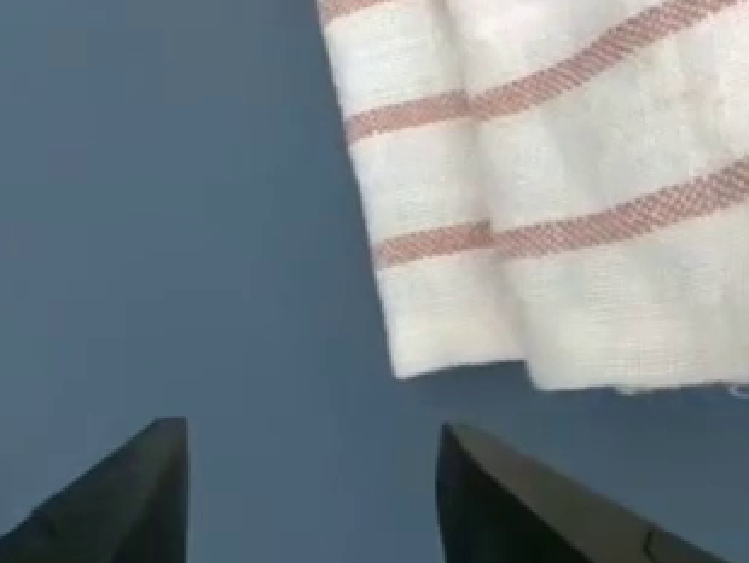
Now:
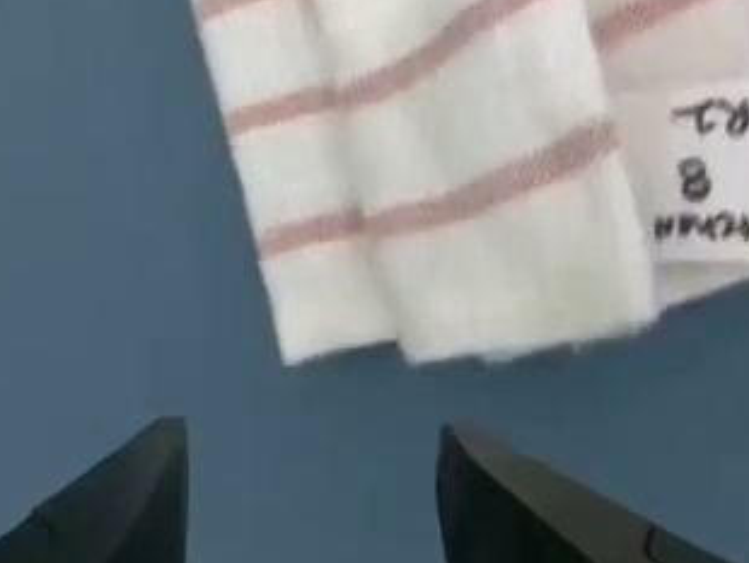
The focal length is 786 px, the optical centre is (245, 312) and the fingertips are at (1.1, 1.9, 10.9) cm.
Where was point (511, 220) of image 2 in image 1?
[663, 248]
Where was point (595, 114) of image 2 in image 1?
out of view
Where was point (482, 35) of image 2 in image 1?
[642, 49]
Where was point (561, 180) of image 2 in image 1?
[726, 210]
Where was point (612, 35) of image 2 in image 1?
out of view
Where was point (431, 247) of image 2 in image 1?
[568, 270]
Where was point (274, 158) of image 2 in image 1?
[395, 166]
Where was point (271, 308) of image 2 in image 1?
[385, 320]
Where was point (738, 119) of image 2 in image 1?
out of view
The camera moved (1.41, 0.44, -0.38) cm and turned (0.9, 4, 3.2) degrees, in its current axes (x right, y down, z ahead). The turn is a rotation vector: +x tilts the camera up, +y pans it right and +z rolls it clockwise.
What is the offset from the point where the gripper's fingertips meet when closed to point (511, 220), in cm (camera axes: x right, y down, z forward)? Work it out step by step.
Same point in image 1: (663, 248)
Lens distortion: small
Corrected for the turn = (663, 248) rotated by (-0.9, -4, -3.2) degrees = (591, 241)
Shift in x = 591 − 511 = 80 px
Pixels from centre = 591 − 245 = 346 px
Depth = (focal length × move right − pixels from centre × move ahead) / shift = (786 × 1.41 − 346 × (-0.38)) / 80 = (1108.26 − (-131.48)) / 80 = 1239.74 / 80 = 15.5 cm
Right of the camera = (x − centre x) × depth / focal length = (511 − 245) × 15.5 / 786 = 5.2 cm
Down from the camera = (y − centre y) × depth / focal length = (220 − 312) × 15.5 / 786 = -1.8 cm
From the fingertips = (right, down, depth) − fingertips = (5.2, -1.8, 15.5) − (1.1, 1.9, 10.9) = (4.1, -3.7, 4.6) cm
Between the fingers? no
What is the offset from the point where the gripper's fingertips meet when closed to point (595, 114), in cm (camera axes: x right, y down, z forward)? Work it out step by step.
Same point in image 1: out of view, so can't triangulate
Depth ≈ 13.7 cm
Right of the camera = (x − centre x) × depth / focal length = (595 − 245) × 13.7 / 786 = 6.1 cm
Down from the camera = (y − centre y) × depth / focal length = (114 − 312) × 13.7 / 786 = -3.5 cm
From the fingertips = (right, down, depth) − fingertips = (6.1, -3.5, 13.7) − (1.1, 1.9, 10.9) = (5.0, -5.4, 2.8) cm
Between the fingers? no
